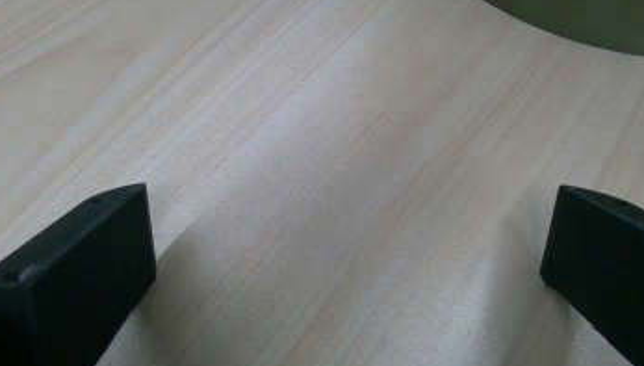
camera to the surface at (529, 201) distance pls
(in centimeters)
10.8 cm
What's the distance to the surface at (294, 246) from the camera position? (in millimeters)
101 mm
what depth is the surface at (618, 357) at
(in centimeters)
9.3 cm
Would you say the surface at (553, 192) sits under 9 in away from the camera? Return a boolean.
True
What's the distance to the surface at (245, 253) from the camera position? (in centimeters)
10.0 cm
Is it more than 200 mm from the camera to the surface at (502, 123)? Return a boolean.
False
